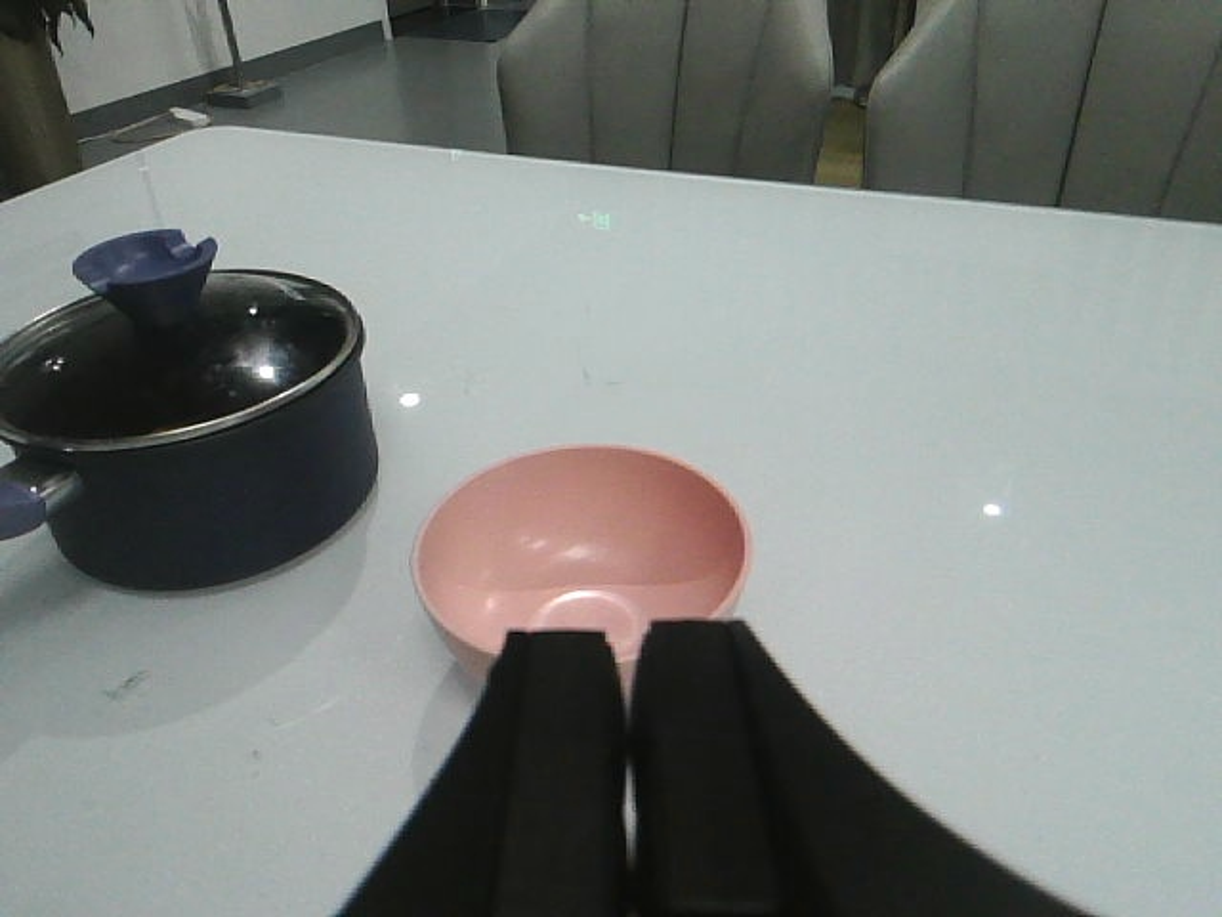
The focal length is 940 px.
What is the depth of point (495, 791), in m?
0.081
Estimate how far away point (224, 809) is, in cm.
34.4
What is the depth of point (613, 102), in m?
1.410
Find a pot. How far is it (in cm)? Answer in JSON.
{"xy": [188, 428], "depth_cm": 39.2}
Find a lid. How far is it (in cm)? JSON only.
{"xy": [100, 377], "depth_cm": 42.3}
